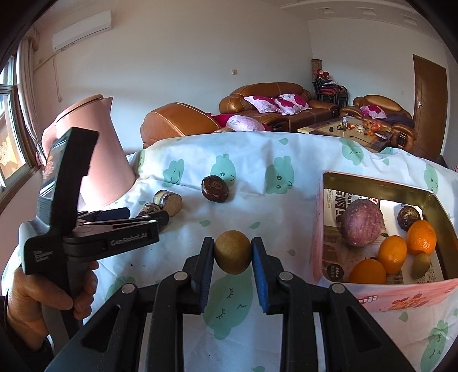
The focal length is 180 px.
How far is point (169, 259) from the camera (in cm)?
17.9
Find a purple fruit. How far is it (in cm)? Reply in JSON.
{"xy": [361, 223], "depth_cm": 12.8}
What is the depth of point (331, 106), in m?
2.627
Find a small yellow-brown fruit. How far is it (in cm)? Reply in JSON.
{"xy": [232, 252], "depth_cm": 10.7}
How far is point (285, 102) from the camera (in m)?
2.275
